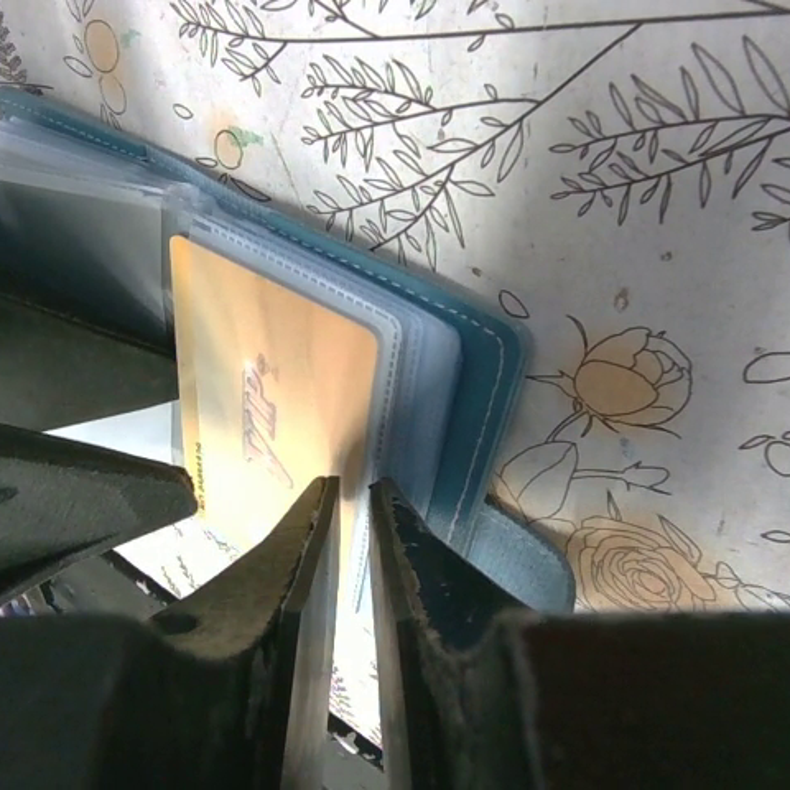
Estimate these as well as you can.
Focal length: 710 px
To grasp the gold card at pixel x=275, y=354, the jaws have to slide left.
